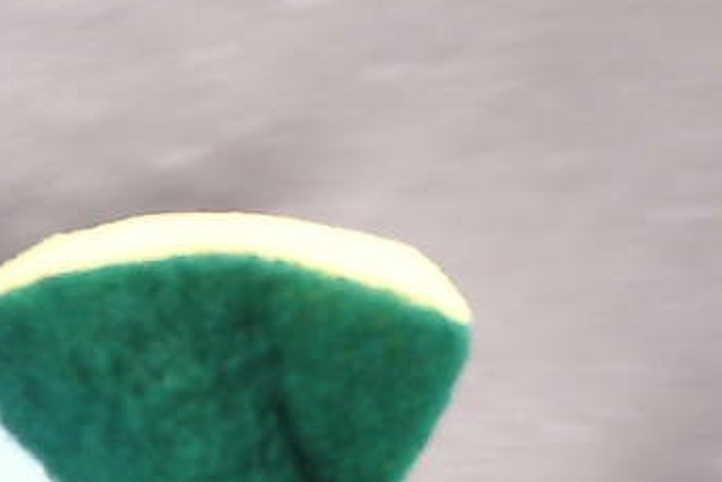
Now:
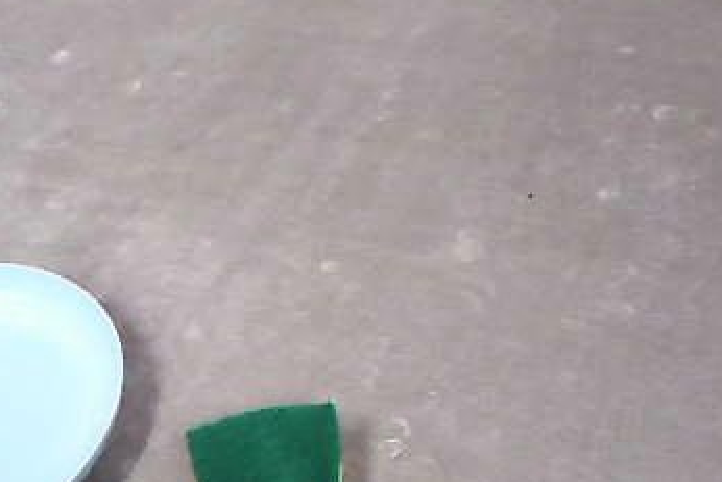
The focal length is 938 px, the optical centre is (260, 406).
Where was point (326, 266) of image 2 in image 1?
[575, 428]
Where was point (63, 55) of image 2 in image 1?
[301, 0]
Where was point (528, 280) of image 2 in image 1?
out of view
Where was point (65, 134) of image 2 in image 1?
[283, 124]
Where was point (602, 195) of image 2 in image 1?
out of view
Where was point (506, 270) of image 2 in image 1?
out of view
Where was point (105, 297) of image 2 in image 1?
hidden
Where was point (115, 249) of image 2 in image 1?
hidden
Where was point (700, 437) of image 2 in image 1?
out of view
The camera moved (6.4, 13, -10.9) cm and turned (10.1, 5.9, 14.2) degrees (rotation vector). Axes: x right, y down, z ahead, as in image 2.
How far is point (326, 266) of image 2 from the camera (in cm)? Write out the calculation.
Same point in image 1: (575, 428)
Lens distortion: small
Corrected for the turn = (575, 428) rotated by (-10.1, -5.9, -14.2) degrees = (491, 525)
Parallax in y = 525 − 266 = 259 px
Pixels from centre = 525 − 406 = 119 px
Depth = (focal length × move down − pixels from centre × move ahead) ÷ parallax = (938 × 13 − 119 × (-10.9)) ÷ 259 = (12194 − (-1297.1)) ÷ 259 = 13491.1 ÷ 259 = 52.1 cm
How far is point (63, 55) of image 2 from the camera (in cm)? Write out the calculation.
Same point in image 1: (301, 0)
Lens distortion: small
Corrected for the turn = (301, 0) rotated by (-10.1, -5.9, -14.2) degrees = (129, 195)
Parallax in y = 195 − 55 = 140 px
Pixels from centre = 195 − 406 = -211 px
Depth = (focal length × move down − pixels from centre × move ahead) ÷ parallax = (938 × 13 − (-211) × (-10.9)) ÷ 140 = (12194 − 2299.9) ÷ 140 = 9894.1 ÷ 140 = 70.7 cm
